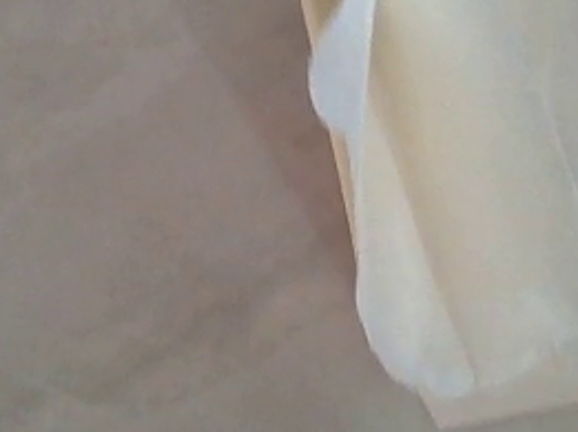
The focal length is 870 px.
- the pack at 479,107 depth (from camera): 14 centimetres
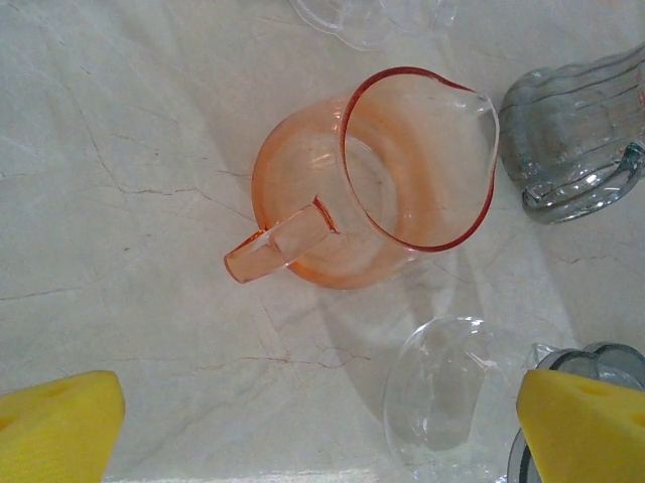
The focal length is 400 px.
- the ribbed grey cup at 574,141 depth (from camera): 24 centimetres
